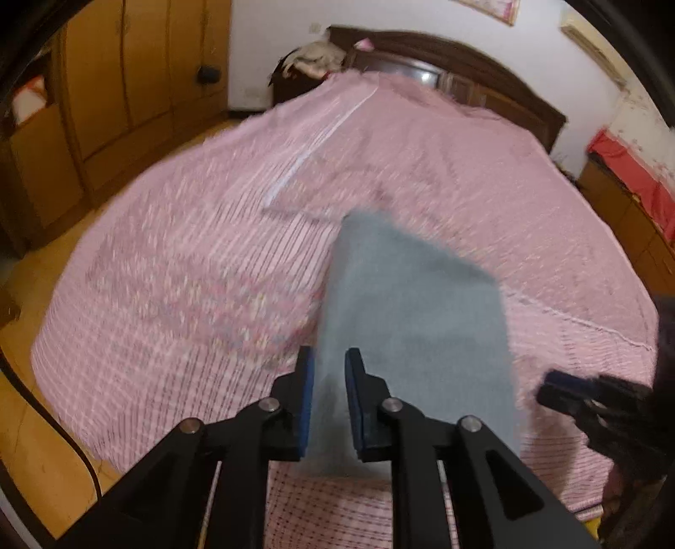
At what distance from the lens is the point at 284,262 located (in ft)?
0.767

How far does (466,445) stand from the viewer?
5.6 cm

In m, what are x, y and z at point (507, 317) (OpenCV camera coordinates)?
(0.195, 0.031, 0.227)

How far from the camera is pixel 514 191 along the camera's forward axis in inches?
18.21

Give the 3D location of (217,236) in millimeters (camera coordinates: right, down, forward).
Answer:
(-112, -54, 247)

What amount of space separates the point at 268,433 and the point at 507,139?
165.0 cm

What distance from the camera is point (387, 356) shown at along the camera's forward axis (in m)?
0.166

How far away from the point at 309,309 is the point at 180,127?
1.998 metres

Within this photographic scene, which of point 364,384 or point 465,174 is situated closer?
point 364,384

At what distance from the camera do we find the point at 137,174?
1.207 meters

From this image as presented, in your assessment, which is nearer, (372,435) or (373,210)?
(372,435)

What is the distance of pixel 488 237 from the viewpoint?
311 millimetres

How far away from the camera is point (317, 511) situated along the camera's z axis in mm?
118

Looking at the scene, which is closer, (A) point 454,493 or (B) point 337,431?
(A) point 454,493

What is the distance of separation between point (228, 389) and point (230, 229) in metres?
0.166

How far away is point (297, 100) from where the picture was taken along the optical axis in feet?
2.514

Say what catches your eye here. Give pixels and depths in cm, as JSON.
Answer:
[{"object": "pink bed", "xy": [190, 270], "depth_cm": 21.8}]

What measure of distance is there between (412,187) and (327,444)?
0.360 m
